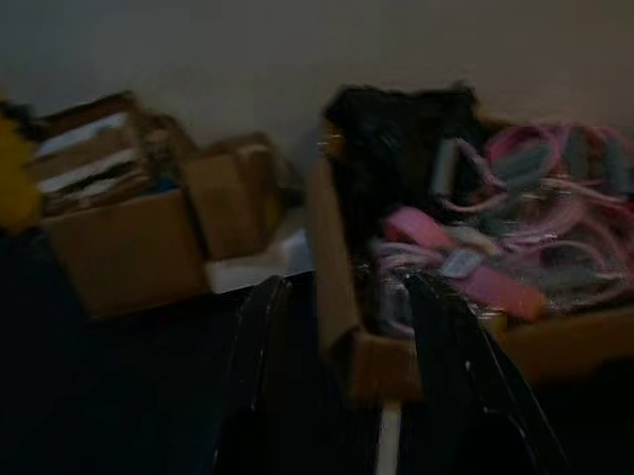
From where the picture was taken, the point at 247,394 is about 2.6 inches away.
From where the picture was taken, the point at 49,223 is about 28.5 inches away.
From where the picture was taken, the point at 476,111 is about 29.9 inches away.
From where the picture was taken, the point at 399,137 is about 25.1 inches away.
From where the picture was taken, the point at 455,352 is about 3.0 inches away.
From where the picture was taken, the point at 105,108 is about 31.1 inches away.
